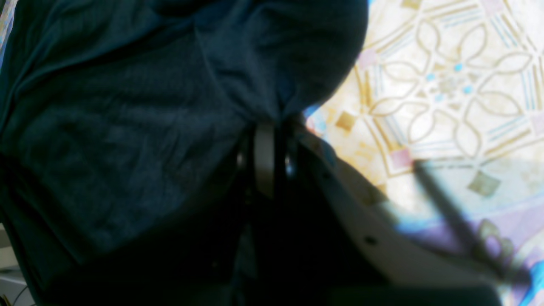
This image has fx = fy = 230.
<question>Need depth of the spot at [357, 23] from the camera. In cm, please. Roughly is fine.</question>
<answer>about 10 centimetres</answer>
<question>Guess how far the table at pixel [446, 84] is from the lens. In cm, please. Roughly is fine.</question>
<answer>about 9 centimetres</answer>
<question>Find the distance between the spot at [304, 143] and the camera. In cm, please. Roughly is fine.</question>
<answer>about 10 centimetres</answer>
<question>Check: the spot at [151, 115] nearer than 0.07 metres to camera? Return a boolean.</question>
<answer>false</answer>
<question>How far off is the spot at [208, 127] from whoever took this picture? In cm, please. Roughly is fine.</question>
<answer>about 13 centimetres</answer>
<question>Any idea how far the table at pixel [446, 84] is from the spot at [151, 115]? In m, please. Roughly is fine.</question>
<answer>about 0.16 metres</answer>
